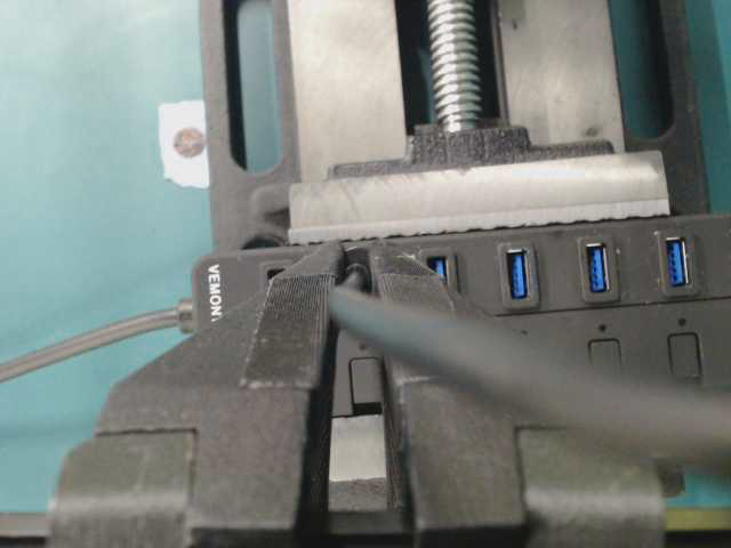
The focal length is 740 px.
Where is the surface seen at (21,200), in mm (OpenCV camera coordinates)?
(-117, -29, 256)

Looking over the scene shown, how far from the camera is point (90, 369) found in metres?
0.250

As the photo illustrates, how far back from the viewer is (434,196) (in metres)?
0.197

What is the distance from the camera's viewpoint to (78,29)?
25.9 centimetres

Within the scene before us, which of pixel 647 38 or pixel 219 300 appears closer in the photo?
pixel 219 300

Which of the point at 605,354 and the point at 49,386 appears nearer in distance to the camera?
the point at 605,354

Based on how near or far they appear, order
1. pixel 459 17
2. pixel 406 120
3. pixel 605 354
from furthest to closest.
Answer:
pixel 406 120, pixel 459 17, pixel 605 354

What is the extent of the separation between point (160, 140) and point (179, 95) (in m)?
0.017

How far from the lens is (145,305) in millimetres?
252

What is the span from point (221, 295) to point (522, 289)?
7.9cm

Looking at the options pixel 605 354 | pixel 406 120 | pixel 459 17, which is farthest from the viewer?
pixel 406 120

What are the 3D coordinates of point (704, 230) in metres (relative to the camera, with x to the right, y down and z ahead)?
(0.090, -0.014, 0.194)

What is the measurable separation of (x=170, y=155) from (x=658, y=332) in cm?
16.6

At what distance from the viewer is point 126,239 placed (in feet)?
0.832

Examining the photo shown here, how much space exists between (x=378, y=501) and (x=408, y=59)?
0.136 metres

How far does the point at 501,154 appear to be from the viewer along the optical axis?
203 mm

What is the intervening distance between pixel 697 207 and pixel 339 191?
121 millimetres

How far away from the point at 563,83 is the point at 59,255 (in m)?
0.175

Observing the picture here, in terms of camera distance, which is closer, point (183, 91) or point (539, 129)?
point (539, 129)

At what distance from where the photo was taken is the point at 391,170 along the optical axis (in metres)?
0.202

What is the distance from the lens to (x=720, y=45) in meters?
0.254

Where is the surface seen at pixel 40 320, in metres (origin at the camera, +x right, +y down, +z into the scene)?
(-0.109, 0.013, 0.252)

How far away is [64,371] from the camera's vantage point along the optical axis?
0.250 m
